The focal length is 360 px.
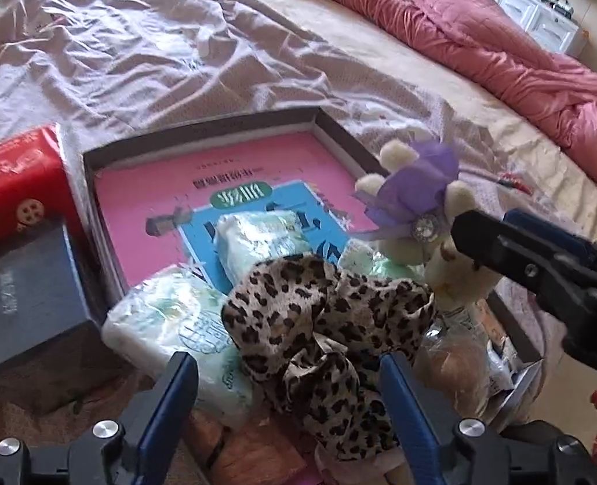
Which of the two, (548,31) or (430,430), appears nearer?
(430,430)

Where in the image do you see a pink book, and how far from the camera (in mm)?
[156, 203], 248 mm

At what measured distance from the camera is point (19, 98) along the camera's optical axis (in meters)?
0.302

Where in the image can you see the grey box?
(203, 130)

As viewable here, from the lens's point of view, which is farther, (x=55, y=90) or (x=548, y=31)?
(x=548, y=31)

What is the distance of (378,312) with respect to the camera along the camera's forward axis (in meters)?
0.149

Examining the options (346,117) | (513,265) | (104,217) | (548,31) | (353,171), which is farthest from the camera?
(548,31)

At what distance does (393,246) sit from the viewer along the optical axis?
20.0 centimetres

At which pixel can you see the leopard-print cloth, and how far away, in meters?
(330, 318), 0.144 meters

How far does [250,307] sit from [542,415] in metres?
0.312

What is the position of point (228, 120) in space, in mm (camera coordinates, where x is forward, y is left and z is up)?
(296, 61, 107)

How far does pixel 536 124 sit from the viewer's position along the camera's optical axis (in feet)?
2.038

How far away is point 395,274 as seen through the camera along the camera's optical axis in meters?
0.200

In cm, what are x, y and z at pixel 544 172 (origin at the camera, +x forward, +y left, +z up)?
(48.2, -40.9, 12.3)

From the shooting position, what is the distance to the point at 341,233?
275 millimetres

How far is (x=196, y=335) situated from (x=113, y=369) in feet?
0.225

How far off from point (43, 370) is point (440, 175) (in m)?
0.222

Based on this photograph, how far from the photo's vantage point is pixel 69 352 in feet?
0.437

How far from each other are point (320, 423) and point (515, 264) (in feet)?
0.316

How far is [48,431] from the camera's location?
0.476 feet
